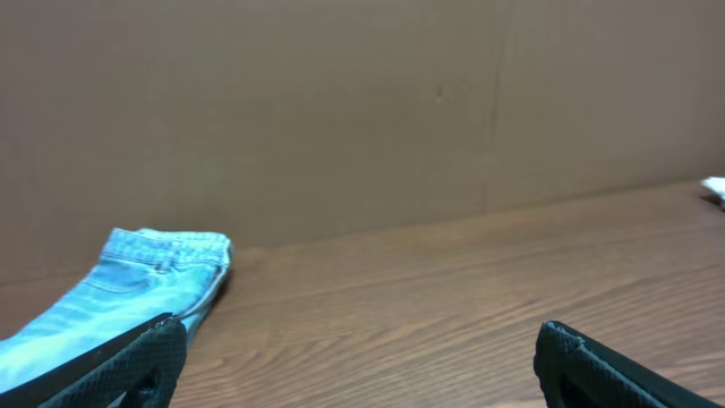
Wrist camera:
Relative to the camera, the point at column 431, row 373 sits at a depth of 36.0 centimeters.
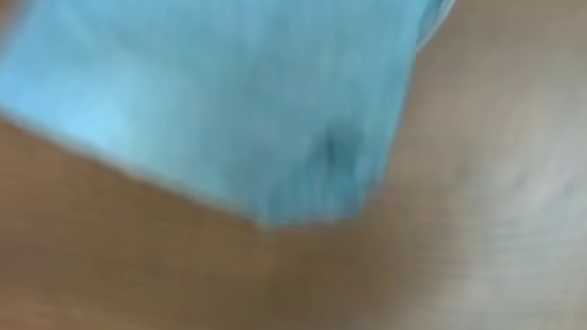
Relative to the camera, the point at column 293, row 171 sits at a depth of 30.4 centimeters.
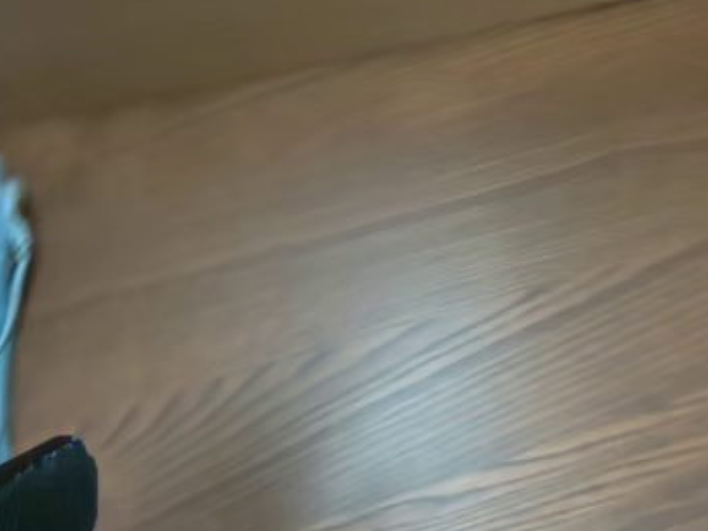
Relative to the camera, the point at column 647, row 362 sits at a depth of 52.9 centimeters.
